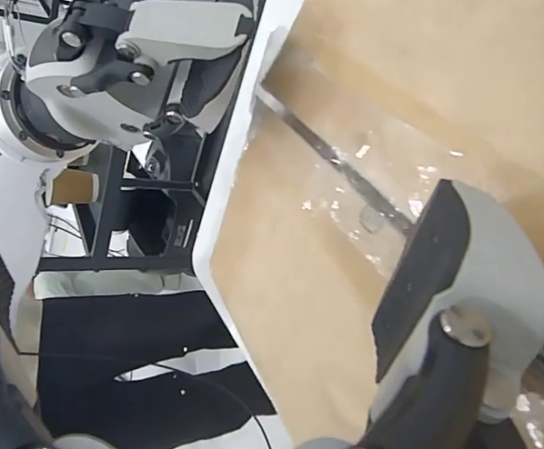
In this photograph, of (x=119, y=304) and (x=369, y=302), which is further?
(x=119, y=304)

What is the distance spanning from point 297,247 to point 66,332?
2.472ft

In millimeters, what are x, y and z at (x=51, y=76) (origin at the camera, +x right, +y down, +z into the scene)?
(-101, -64, 185)

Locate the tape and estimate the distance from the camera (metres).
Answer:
[326,158], 0.189 metres

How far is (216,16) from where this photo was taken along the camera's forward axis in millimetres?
155

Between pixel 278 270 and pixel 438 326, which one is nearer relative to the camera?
pixel 438 326

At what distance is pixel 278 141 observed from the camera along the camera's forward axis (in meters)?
0.215

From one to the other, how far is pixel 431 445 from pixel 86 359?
879 mm

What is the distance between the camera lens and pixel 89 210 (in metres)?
0.779

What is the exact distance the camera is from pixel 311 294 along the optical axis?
0.653 ft

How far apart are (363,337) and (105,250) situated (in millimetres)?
639

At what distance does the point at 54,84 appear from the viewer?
194mm

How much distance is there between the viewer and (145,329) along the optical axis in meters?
0.892

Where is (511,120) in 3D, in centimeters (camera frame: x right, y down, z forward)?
(6.7, -2.8, 12.8)

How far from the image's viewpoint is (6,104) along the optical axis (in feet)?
0.765

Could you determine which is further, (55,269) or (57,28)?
(55,269)

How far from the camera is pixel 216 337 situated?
0.993 m

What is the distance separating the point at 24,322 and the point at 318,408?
767 millimetres
